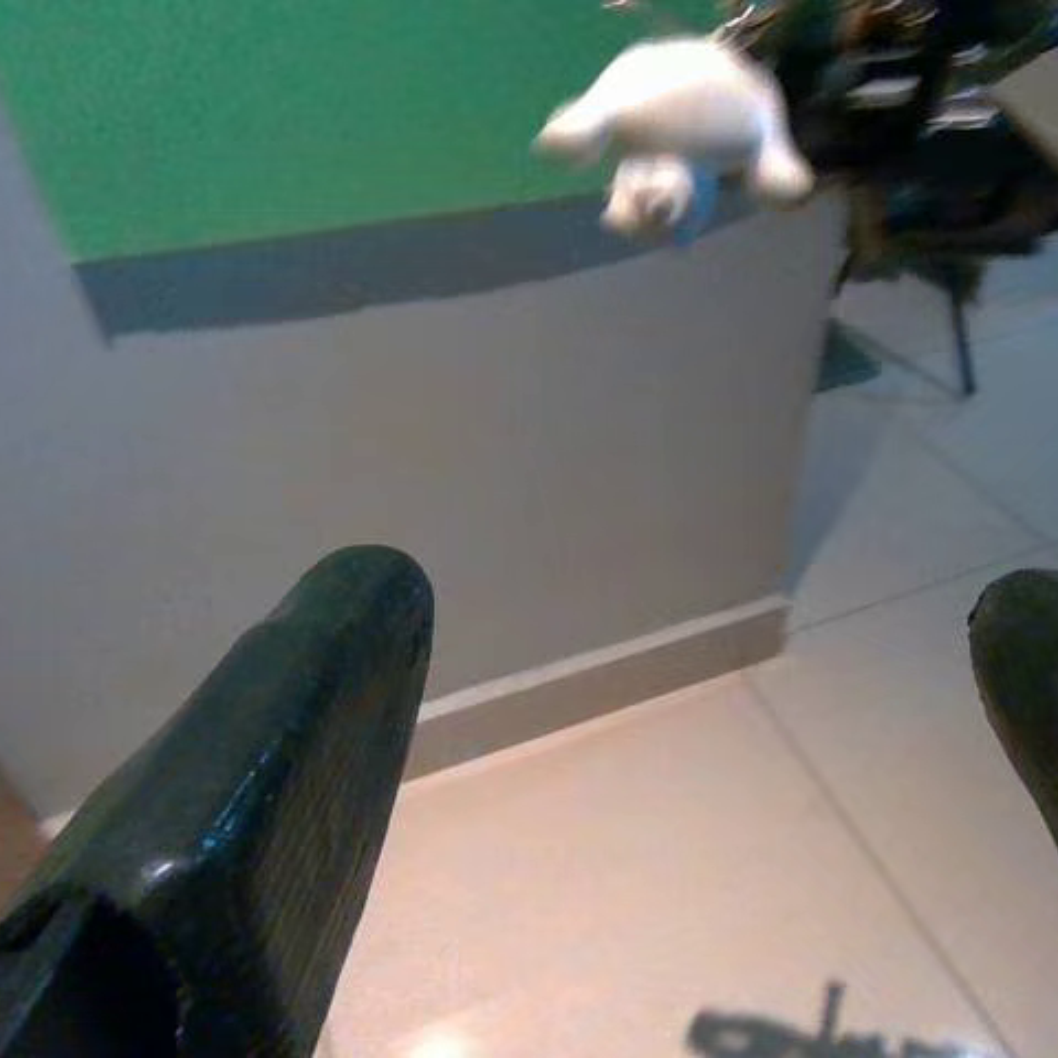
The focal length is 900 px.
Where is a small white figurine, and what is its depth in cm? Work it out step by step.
Pixel: (686, 109)
Edge pixels: (646, 42), (689, 220)
Apparent span = sqrt((689 - 646)**2 + (220 - 42)**2) = 183 px
True span ~ 3.5 cm
Distance from the camera = focal length * true span / apparent span = 900 * 3.5 / 183 = 17.2 cm
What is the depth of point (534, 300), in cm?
64.8
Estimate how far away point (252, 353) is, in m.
0.57
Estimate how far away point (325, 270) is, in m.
0.56
